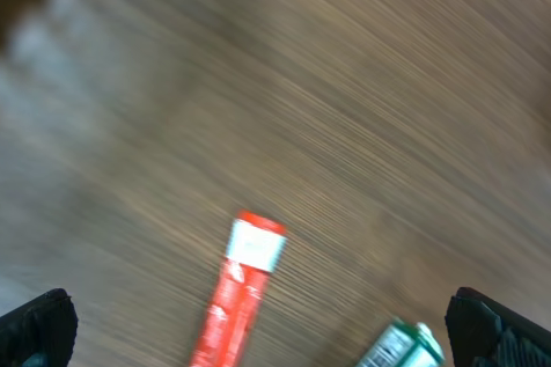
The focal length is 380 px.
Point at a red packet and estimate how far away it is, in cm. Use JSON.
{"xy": [256, 239], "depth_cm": 24.8}
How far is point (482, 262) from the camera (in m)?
0.294
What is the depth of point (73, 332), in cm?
9.7
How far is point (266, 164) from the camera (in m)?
0.260
